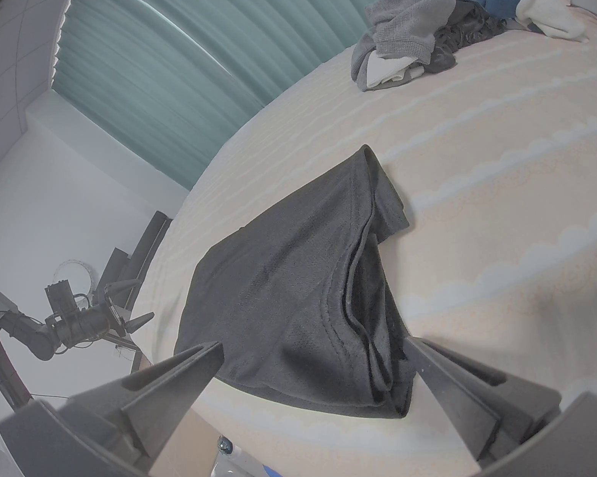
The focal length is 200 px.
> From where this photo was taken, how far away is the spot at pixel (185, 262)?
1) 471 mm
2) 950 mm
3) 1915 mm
1
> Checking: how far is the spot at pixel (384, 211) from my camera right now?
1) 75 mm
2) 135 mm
2
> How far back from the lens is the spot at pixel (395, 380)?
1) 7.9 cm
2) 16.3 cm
1
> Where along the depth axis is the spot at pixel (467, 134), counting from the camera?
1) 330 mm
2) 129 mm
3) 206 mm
2
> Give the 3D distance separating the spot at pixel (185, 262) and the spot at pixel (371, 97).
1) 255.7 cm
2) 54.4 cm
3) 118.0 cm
2
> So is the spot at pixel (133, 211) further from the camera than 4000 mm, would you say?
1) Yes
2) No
2
